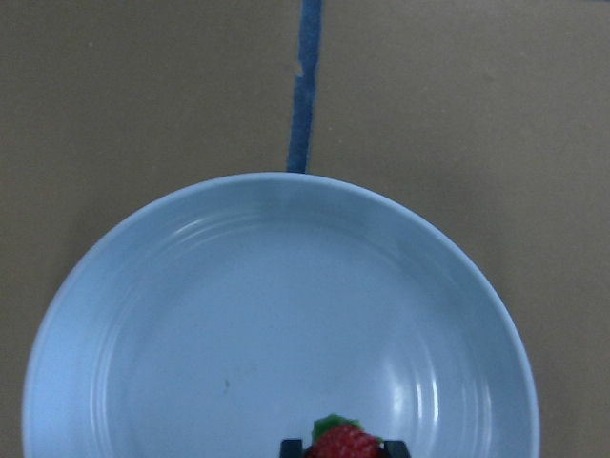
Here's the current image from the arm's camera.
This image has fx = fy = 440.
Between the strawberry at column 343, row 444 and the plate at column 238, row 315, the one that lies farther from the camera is the plate.
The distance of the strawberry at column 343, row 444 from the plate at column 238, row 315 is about 7.2cm.
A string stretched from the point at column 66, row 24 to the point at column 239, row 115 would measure 8.9cm.
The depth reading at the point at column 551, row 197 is 18.9cm.
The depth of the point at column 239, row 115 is 19.4cm.
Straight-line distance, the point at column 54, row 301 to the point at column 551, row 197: 20.8cm.
